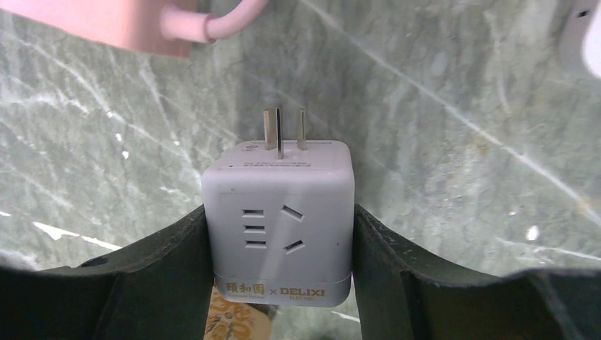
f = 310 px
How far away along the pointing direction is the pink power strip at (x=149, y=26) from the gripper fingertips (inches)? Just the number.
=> 1.1
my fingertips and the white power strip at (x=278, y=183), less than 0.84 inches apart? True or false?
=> false
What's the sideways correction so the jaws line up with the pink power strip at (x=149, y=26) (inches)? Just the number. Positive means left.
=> 1.9
